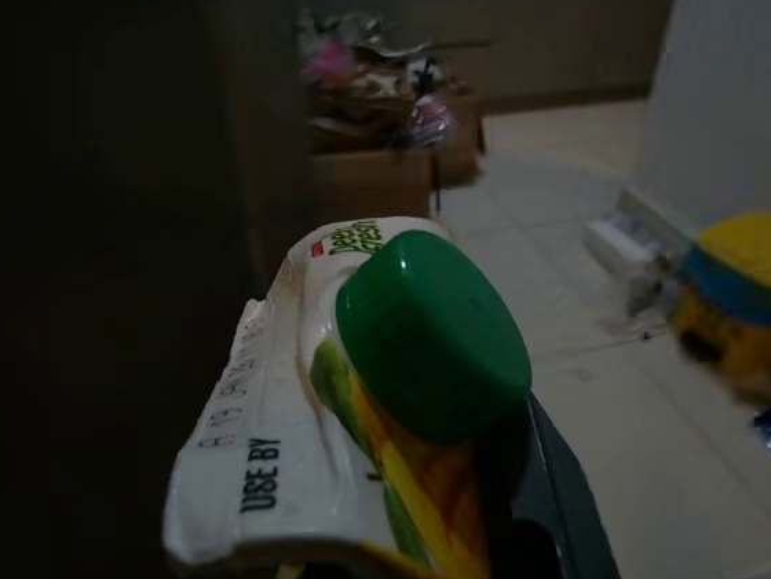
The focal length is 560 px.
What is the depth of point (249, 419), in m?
0.067
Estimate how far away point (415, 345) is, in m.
0.068
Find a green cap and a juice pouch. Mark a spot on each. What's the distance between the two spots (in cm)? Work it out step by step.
Green cap: at (434, 343), depth ≈ 6.7 cm
Juice pouch: at (296, 470), depth ≈ 6.3 cm
Gap in the image plane ≈ 2.1 cm
Depth gap = 6.7 - 6.3 = 0.4 cm
Distance = √(gap in the image plane² + depth gap²) = √(2.1² + 0.4²) = 2.1 cm
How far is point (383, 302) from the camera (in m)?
0.070
